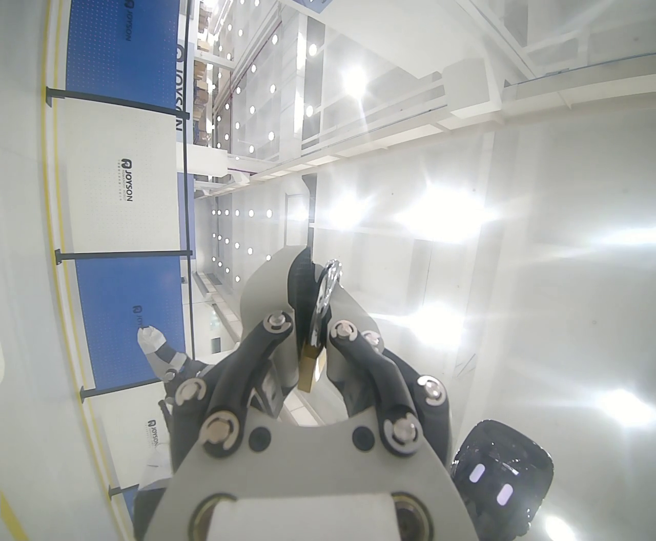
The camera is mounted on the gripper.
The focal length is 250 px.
**I'd like the distance from the camera to the point at (500,173). I need it in cm. Roughly is fine. Say it as you would aloud.**
four hundred thirty-nine centimetres

**how far away is the point at (112,461) from the camera in this shot
I need it in cm. Roughly is fine. Say it as you would aloud.**
two hundred sixty-six centimetres

**How far back from the lens is the point at (440,313) in cm? Roughly is fine. Say it as you would aloud.**
five hundred forty-seven centimetres

**What's farther from the viewpoint: the point at (155,182) or the point at (513,129)?**
the point at (513,129)

**Along the viewing direction, how far away is the point at (512,238) in cm? Roughly is fine. Say it as you would aloud.**
four hundred thirty-three centimetres

**What's the camera's distance to the point at (484,395) in cm? Roughly is fine. Say it as you would aloud.**
four hundred seventy-two centimetres

**What's the distance between the point at (112,461) and the point at (512,238) in cm? Roughly is fine. Say it as you would aloud.**
six hundred eighty-three centimetres

